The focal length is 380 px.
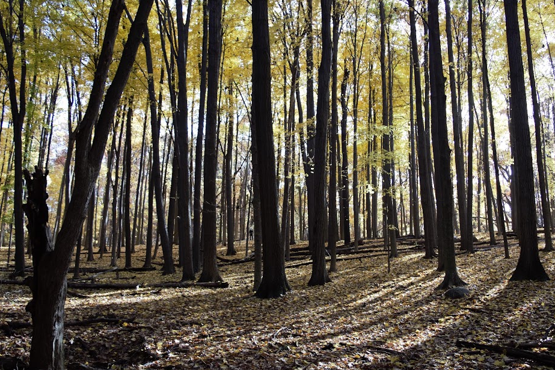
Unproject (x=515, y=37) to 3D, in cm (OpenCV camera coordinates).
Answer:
(508, -316, 795)

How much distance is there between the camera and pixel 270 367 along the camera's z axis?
411cm

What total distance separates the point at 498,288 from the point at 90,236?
15.3 m

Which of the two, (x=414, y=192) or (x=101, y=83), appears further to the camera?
(x=414, y=192)

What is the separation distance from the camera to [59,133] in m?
23.8

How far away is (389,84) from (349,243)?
25.0 feet

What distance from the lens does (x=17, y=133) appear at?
34.8 ft

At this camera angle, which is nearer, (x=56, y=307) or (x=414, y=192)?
(x=56, y=307)

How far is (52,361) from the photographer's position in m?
3.72

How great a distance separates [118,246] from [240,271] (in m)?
8.49

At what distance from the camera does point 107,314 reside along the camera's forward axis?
6238 mm

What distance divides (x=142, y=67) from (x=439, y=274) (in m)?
11.9

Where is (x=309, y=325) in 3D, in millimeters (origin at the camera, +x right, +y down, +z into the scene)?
(493, 2153, 5814)

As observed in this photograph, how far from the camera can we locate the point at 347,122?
758 inches

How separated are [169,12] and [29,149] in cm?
1049

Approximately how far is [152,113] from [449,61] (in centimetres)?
940

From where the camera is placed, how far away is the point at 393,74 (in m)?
17.6

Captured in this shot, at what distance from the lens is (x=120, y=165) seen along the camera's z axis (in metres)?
35.6

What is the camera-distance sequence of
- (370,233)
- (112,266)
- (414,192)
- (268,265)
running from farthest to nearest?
(370,233) → (414,192) → (112,266) → (268,265)

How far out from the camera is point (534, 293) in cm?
670

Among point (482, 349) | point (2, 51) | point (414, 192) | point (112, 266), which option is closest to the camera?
point (482, 349)

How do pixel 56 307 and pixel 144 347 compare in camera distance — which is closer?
pixel 56 307

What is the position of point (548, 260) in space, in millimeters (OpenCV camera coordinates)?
(7139, 1998, 9791)
